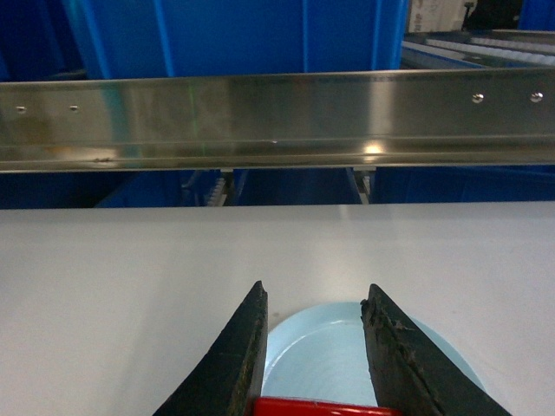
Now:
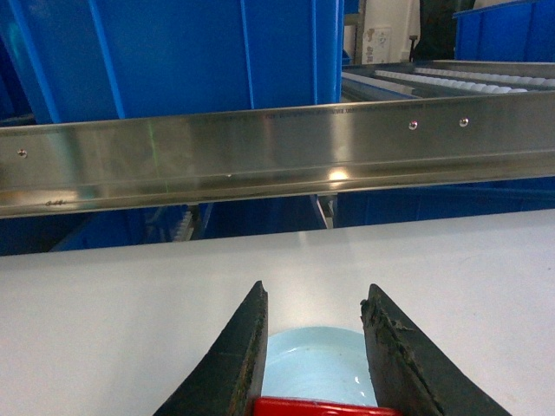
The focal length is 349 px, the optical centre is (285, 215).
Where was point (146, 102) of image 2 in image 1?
[195, 60]
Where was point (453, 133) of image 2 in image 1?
[521, 109]
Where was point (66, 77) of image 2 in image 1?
[116, 31]
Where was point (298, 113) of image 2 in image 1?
[352, 78]
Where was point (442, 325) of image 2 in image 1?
[487, 313]
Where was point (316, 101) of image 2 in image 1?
[373, 66]
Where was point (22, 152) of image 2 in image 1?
[73, 108]
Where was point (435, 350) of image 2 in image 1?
on the gripper
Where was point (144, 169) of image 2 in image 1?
[189, 130]
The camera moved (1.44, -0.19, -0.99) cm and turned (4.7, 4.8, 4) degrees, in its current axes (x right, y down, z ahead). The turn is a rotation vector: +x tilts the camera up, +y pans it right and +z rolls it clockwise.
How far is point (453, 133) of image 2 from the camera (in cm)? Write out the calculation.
Match in image 1: (521, 109)
Lens distortion: small
With the camera's turn undone = (521, 109) rotated by (-4.7, -4.8, -4) degrees = (470, 130)
Parallax in x = 470 − 453 = 17 px
Pixels from centre = 470 − 285 = 185 px
Depth = (focal length × move right − pixels from centre × move ahead) ÷ parallax = (349 × 1.44 − 185 × (-0.99)) ÷ 17 = (502.56 − (-183.15)) ÷ 17 = 685.71 ÷ 17 = 40.3 cm
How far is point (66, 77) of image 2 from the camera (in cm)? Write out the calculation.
Match in image 1: (116, 31)
Lens distortion: small
With the camera's turn undone = (116, 31) rotated by (-4.7, -4.8, -4) degrees = (74, 72)
Parallax in x = 74 − 66 = 8 px, too small to triangulate
Depth ≈ 34.6 cm
